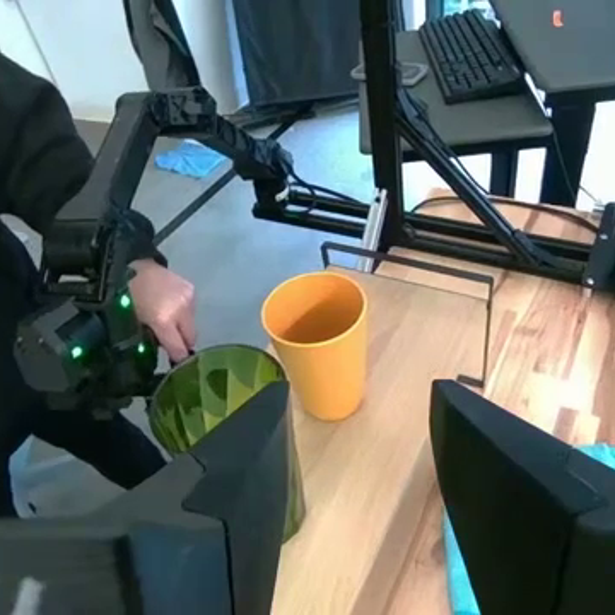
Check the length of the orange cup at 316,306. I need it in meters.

0.129 m

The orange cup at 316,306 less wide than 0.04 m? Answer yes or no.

no

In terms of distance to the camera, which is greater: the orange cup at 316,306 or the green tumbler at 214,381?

the orange cup

